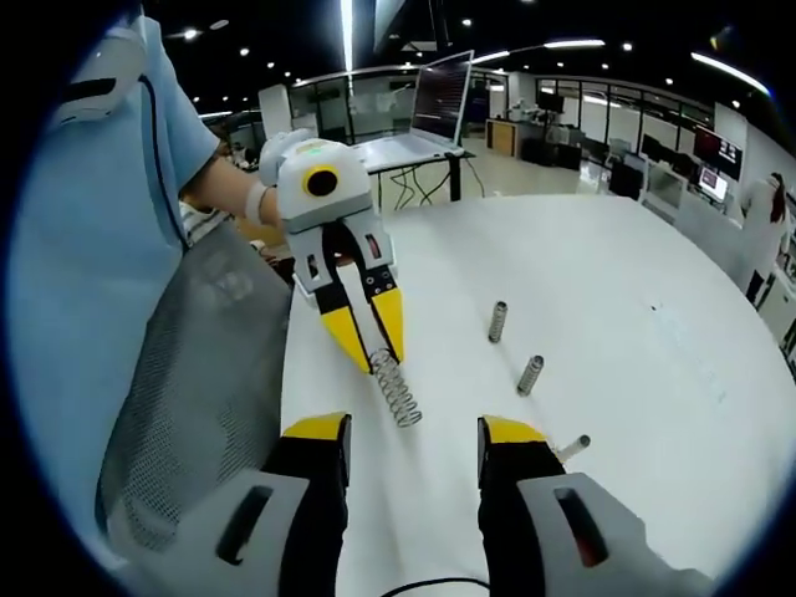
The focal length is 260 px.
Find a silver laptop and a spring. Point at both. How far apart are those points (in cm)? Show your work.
Silver laptop: at (443, 80), depth ≈ 45.5 cm
Spring: at (404, 409), depth ≈ 15.5 cm
Difference across the image ≈ 60.4 cm
Depth difference = 45.5 - 15.5 = 30.0 cm
Straight-line distance = √(difference across the image² + depth difference²) = √(60.4² + 30.0²) = 67.4 cm
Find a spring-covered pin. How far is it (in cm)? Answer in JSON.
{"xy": [531, 372], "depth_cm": 22.1}
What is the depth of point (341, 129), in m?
4.618
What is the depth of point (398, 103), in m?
4.349
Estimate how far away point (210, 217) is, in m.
0.290
